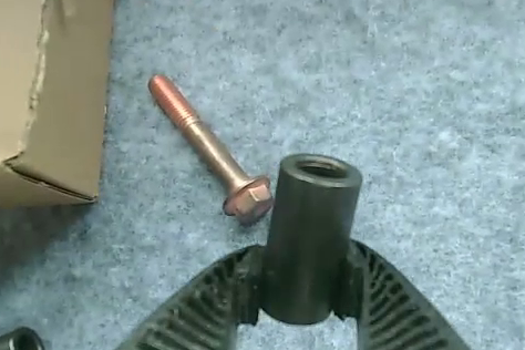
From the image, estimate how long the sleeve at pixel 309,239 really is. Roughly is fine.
4 cm
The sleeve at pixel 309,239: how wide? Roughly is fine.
2 cm
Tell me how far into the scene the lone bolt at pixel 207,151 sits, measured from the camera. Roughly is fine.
20 cm
